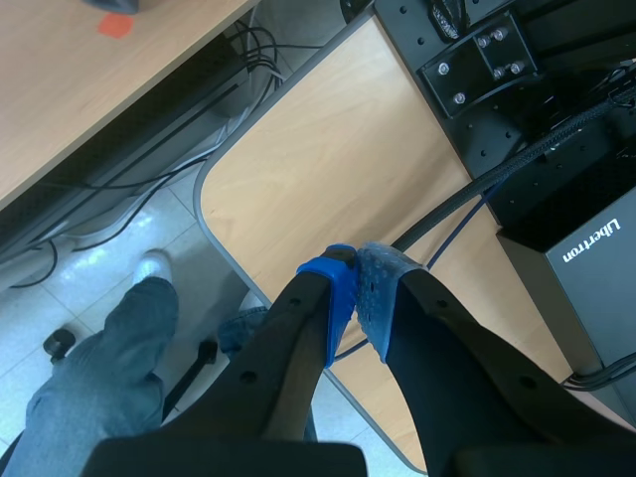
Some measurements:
Input: I need to know which is nearer the camera, point (79, 246) or point (381, 59).
Output: Point (381, 59) is in front.
Input: How much extra depth does point (450, 66) have over point (591, 32)? Report lengths in millimetres.
Output: 95 mm farther.
Input: how far is point (336, 180) from point (591, 32) in real life
Report lengths in millimetres.
Output: Somewhere around 217 mm.
Input: Say the depth of point (372, 453). Report lengths in millimetres.
Output: It's about 1356 mm away.
Input: what depth is point (148, 414) at
Report lengths in millimetres.
Output: Close to 712 mm.
